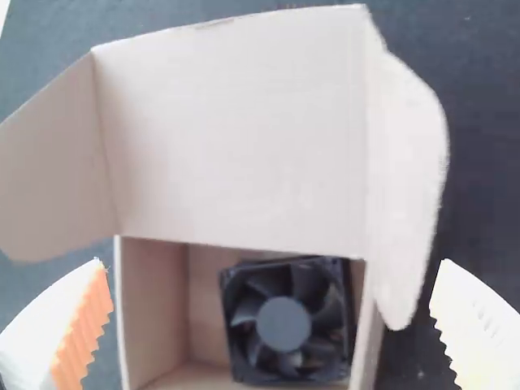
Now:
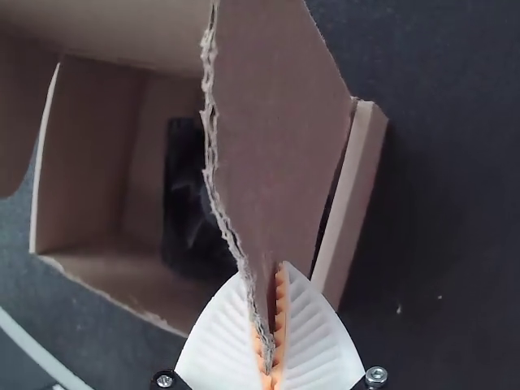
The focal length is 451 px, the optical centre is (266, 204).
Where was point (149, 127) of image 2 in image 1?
[197, 272]
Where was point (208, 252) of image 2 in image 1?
[270, 365]
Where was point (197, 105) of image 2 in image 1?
[236, 250]
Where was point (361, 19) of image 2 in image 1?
hidden
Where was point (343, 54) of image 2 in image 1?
hidden
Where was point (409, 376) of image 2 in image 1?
out of view
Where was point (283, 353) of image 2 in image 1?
out of view
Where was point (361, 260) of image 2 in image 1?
[391, 348]
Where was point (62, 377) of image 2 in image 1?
out of view
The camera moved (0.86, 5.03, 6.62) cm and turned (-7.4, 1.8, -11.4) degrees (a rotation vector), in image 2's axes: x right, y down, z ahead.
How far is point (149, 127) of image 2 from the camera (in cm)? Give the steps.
Same point in image 1: (197, 272)
Lens distortion: too large to triangulate
Depth by eye ≈ 30.6 cm
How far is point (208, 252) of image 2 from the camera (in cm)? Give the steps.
Same point in image 1: (270, 365)
Lens distortion: too large to triangulate
Depth by eye ≈ 28.2 cm
